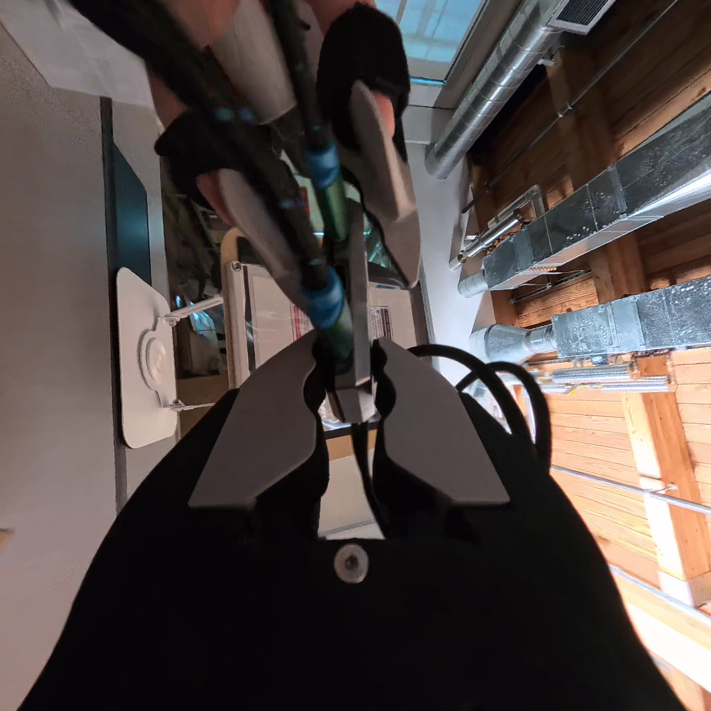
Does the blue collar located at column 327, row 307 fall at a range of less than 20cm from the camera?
Yes
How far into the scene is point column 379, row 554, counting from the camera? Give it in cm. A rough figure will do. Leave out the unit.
5
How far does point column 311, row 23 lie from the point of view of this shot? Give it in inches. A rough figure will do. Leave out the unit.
5
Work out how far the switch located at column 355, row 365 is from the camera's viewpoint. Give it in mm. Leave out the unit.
109
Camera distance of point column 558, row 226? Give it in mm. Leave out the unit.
1963
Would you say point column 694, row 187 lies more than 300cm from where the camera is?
No
